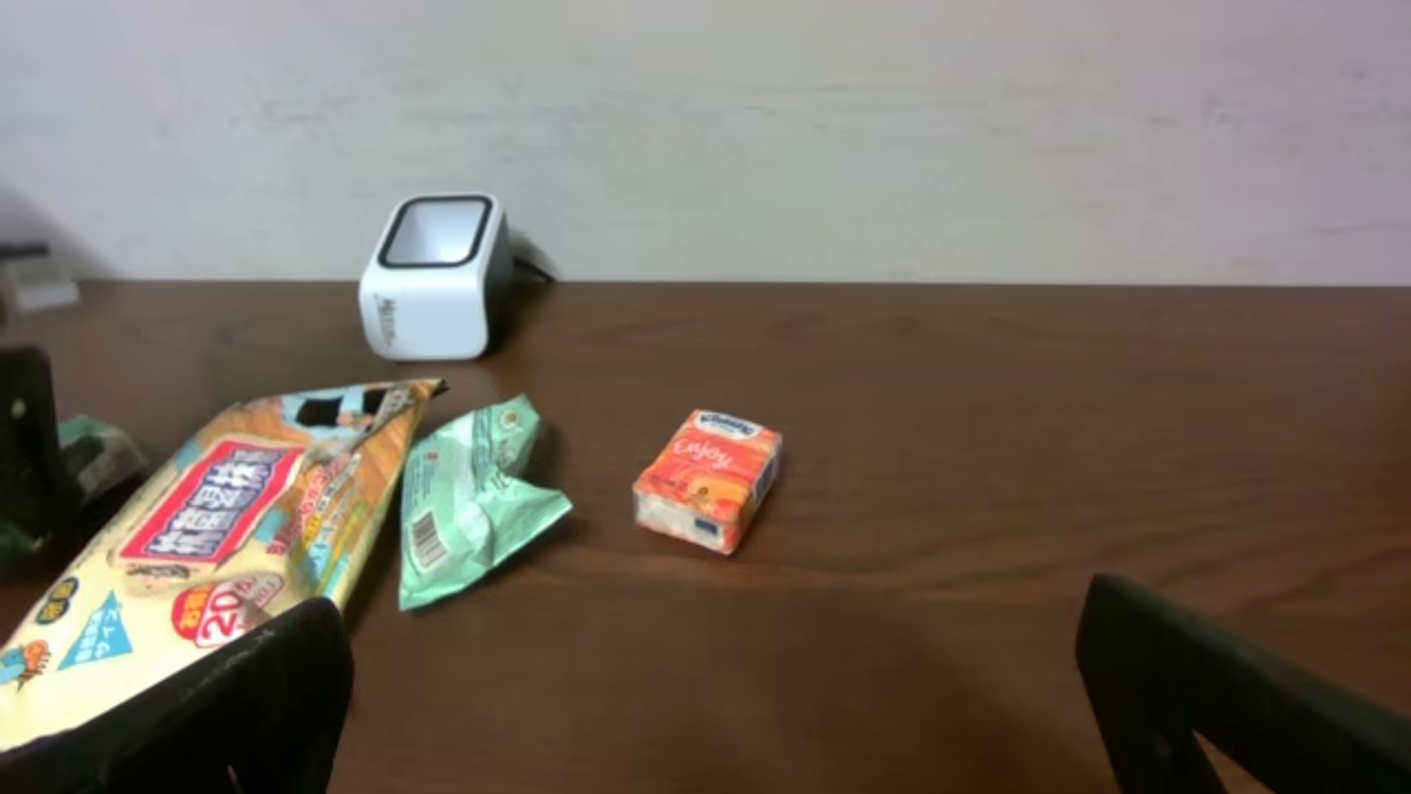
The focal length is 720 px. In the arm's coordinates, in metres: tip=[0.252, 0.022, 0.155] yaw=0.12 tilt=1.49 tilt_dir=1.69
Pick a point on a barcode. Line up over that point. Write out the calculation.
Barcode: at (428, 550)
Where the gripper would land: below the picture
Error right in the picture ≈ -0.123 m
Error up in the picture ≈ 0.170 m
Picture right, in the arm's axes = (cos(yaw), sin(yaw)) = (cos(0.12), sin(0.12)) = (0.993, 0.120)
Picture up, in the arm's axes = (-sin(yaw), cos(yaw)) = (-0.120, 0.993)
Move = error right * picture right + error up * picture up = -0.123 * (0.993, 0.120) + 0.170 * (-0.120, 0.993) = (-0.143, 0.154) m
Goal = tip + move = (0.252, 0.022) + (-0.143, 0.154) = (0.109, 0.176) m
Length of the move = sqrt((-0.143)^2 + 0.154^2) = 0.210 m
Lined up before the move (within 0.02 m)? 0.210 >= 0.02, so no
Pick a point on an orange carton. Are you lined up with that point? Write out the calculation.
Orange carton: at (702, 486)
Where the gripper would land: below the picture
Error right in the picture ≈ -0.004 m
Error up in the picture ≈ 0.202 m
Picture right, in the arm's axes = (cos(yaw), sin(yaw)) = (cos(0.12), sin(0.12)) = (0.993, 0.120)
Picture up, in the arm's axes = (-sin(yaw), cos(yaw)) = (-0.120, 0.993)
Move = error right * picture right + error up * picture up = -0.004 * (0.993, 0.120) + 0.202 * (-0.120, 0.993) = (-0.028, 0.200) m
Goal = tip + move = (0.252, 0.022) + (-0.028, 0.200) = (0.224, 0.222) m
Length of the move = sqrt((-0.028)^2 + 0.200^2) = 0.202 m
Lined up (within 0.02 m)? 0.202 >= 0.02, so no
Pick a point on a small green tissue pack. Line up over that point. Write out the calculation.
Small green tissue pack: at (477, 510)
Where the gripper would land: below the picture
Error right in the picture ≈ -0.101 m
Error up in the picture ≈ 0.178 m
Picture right, in the arm's axes = (cos(yaw), sin(yaw)) = (cos(0.12), sin(0.12)) = (0.993, 0.120)
Picture up, in the arm's axes = (-sin(yaw), cos(yaw)) = (-0.120, 0.993)
Move = error right * picture right + error up * picture up = -0.101 * (0.993, 0.120) + 0.178 * (-0.120, 0.993) = (-0.122, 0.165) m
Goal = tip + move = (0.252, 0.022) + (-0.122, 0.165) = (0.130, 0.187) m
Length of the move = sqrt((-0.122)^2 + 0.165^2) = 0.205 m
Lined up before the move (within 0.02 m)? 0.205 >= 0.02, so no
